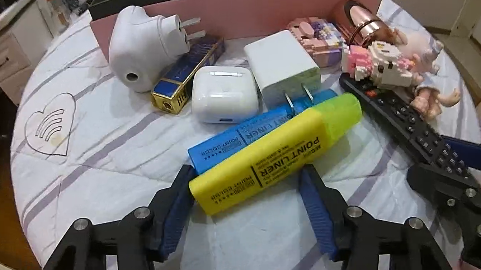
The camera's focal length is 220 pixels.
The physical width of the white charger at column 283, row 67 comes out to 3.8 cm.
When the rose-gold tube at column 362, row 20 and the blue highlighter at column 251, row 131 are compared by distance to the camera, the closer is the blue highlighter.
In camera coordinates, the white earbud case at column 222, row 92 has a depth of 13.2 cm.
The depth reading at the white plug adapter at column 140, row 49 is 12.7 cm.
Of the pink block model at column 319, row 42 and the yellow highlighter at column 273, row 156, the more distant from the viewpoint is the pink block model.
